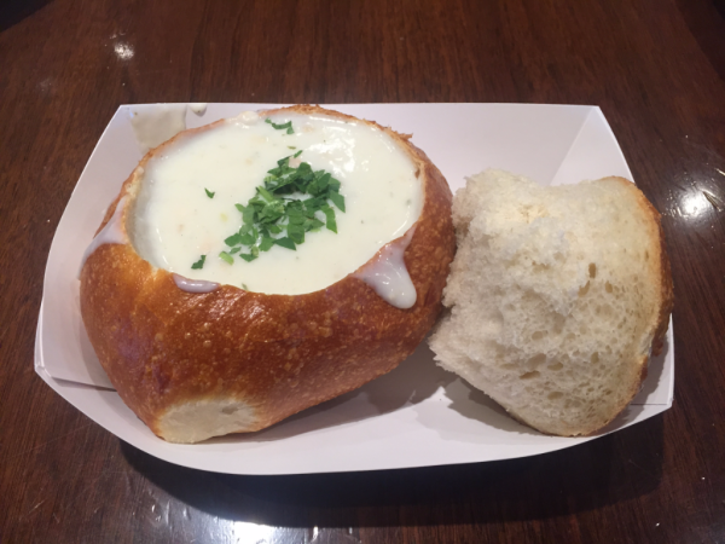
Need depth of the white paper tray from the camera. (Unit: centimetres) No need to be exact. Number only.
24
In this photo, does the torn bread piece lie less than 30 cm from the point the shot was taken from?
yes
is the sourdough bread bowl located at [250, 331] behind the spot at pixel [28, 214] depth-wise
no
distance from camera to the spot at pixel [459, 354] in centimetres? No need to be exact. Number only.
22
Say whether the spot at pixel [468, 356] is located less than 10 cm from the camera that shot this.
no
